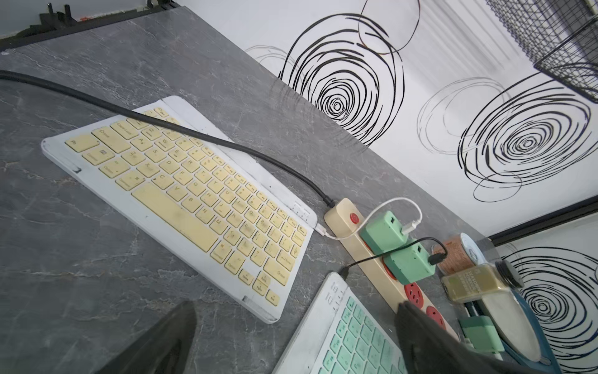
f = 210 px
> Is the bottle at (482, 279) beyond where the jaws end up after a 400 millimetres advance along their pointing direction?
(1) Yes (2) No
2
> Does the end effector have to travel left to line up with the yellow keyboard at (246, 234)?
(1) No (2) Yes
2
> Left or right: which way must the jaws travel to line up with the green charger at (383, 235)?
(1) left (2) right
2
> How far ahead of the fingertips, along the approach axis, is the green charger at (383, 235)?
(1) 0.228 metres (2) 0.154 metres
2
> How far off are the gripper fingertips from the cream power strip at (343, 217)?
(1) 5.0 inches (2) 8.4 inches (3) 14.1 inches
2
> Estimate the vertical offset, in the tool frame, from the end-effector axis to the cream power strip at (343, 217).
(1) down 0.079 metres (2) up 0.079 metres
1
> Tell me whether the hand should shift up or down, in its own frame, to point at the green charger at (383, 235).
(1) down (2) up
1
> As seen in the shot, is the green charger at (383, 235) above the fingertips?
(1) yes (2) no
1
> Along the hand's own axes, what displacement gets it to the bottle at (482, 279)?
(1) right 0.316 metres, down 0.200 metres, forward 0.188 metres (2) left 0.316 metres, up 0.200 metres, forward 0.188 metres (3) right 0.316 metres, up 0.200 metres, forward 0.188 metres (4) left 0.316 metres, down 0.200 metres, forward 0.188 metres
1
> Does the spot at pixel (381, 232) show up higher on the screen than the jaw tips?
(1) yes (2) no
1
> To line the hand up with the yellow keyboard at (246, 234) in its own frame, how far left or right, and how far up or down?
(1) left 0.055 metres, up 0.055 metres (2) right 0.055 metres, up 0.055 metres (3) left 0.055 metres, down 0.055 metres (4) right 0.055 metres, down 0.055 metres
3
